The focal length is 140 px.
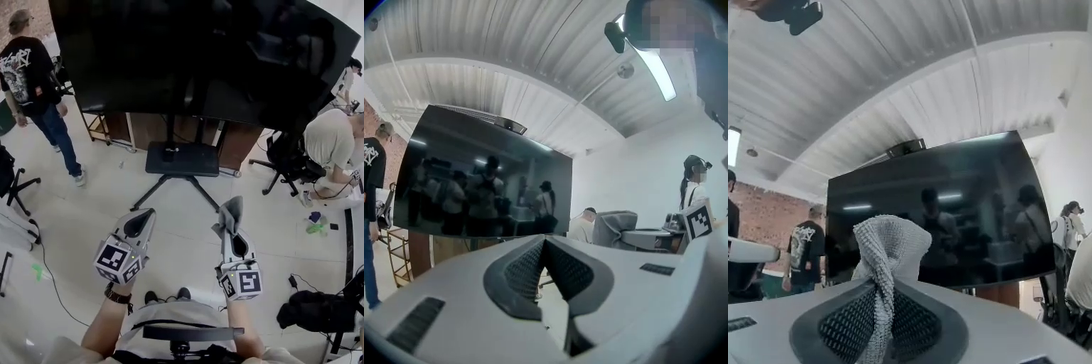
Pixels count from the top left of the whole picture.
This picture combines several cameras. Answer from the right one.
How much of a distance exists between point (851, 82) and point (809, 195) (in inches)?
164.71

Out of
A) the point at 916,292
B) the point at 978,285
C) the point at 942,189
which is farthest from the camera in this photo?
the point at 942,189

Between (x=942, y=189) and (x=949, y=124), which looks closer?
(x=942, y=189)

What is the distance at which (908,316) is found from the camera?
0.227ft

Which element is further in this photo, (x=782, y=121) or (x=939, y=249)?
(x=782, y=121)

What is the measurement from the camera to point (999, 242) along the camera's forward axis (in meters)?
0.62

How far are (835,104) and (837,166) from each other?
199.9 cm

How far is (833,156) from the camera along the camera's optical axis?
3.27m

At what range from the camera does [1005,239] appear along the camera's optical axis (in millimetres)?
623

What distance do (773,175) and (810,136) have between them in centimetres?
223.3

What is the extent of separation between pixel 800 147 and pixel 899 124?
227.7 centimetres

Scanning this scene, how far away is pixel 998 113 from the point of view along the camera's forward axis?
2.67 m

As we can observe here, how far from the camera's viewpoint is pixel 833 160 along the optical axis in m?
3.37

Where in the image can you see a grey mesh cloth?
(888, 244)

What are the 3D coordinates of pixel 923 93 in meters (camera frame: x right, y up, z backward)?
(0.247, 1.416, -2.182)

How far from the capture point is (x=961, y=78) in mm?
1983

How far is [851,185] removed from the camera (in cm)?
104.2

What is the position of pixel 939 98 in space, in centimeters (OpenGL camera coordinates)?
(52.2, 140.0, -230.1)
